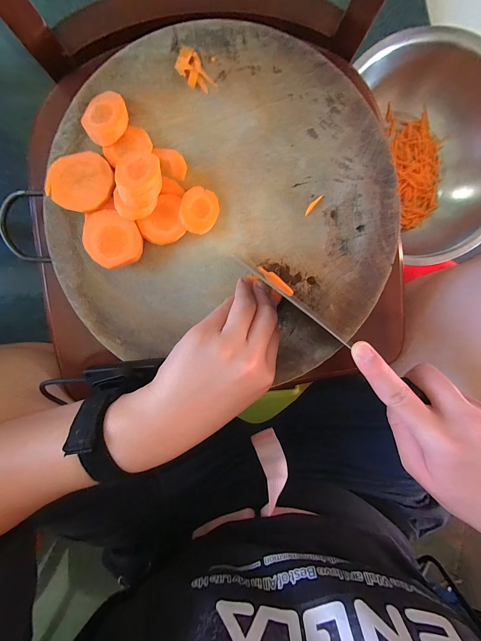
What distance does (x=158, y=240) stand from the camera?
0.252 m

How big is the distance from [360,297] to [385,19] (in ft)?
2.889

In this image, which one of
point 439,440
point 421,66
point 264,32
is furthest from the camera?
point 421,66

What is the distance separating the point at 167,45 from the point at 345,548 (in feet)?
1.648

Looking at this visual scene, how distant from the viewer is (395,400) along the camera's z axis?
0.196 m

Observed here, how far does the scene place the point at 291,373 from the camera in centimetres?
28.8

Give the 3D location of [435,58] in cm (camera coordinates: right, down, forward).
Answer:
(28.6, -38.5, 39.1)

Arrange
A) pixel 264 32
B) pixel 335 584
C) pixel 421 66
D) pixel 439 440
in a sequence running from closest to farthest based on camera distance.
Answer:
pixel 439 440 < pixel 335 584 < pixel 264 32 < pixel 421 66

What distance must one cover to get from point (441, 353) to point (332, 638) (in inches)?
11.47

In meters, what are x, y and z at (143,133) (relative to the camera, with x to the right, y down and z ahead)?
(-0.088, -0.170, 0.243)

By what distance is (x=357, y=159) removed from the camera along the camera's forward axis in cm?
25.9

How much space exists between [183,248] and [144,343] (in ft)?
0.347

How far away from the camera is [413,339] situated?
0.345m

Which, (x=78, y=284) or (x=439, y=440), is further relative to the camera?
(x=78, y=284)

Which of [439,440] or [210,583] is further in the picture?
[210,583]

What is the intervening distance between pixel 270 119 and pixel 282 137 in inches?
0.75

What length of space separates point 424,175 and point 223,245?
501mm

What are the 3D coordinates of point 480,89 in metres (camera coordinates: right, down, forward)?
(0.388, -0.374, 0.431)

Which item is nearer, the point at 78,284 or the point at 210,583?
the point at 210,583

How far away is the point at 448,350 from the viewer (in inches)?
12.65

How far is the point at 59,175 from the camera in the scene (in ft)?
0.773

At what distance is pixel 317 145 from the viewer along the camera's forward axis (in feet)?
0.840

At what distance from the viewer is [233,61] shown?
24.3cm
